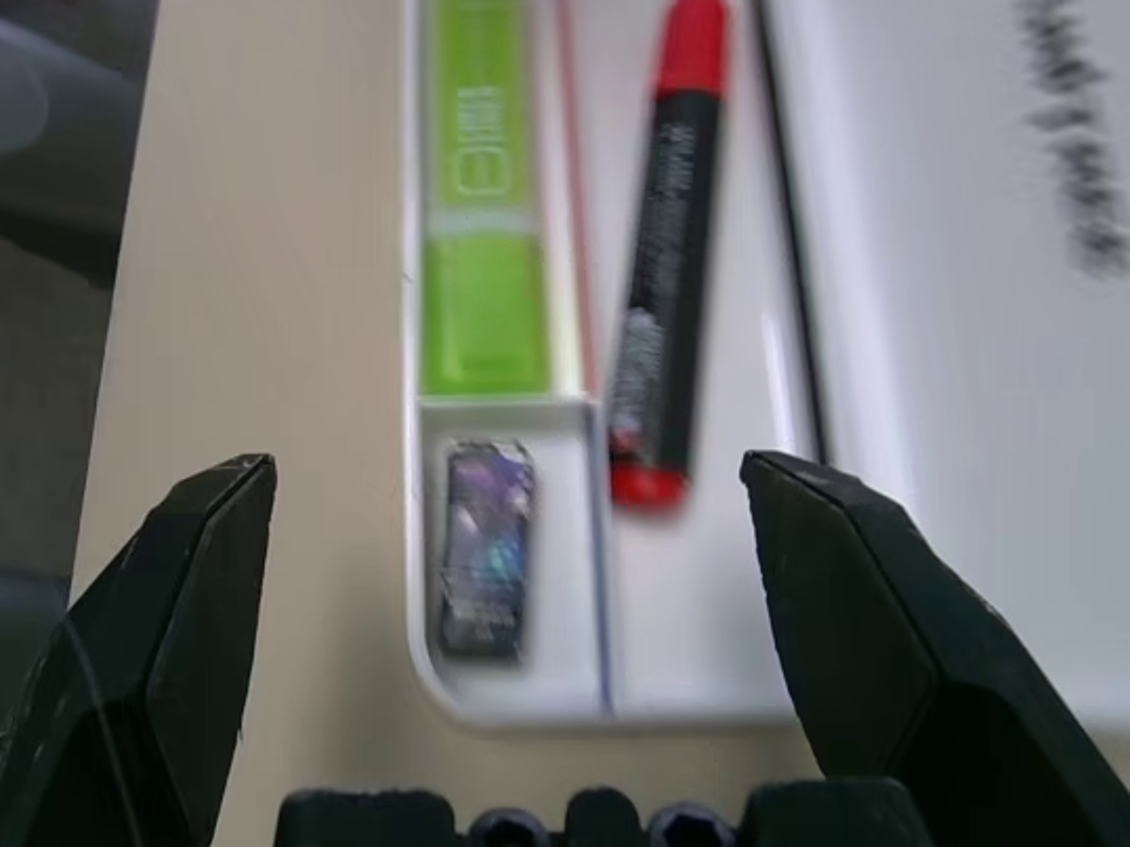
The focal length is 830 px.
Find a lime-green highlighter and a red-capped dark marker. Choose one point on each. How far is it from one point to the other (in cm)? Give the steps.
Lime-green highlighter: at (484, 288), depth ≈ 17.6 cm
Red-capped dark marker: at (652, 417), depth ≈ 16.6 cm
Gap across the image ≈ 4.3 cm
Depth gap = 17.6 - 16.6 = 1.0 cm
Distance = √(gap across the image² + depth gap²) = √(4.3² + 1.0²) = 4.4 cm
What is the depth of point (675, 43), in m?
0.192
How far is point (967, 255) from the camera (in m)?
0.155
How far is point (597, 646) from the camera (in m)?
0.168
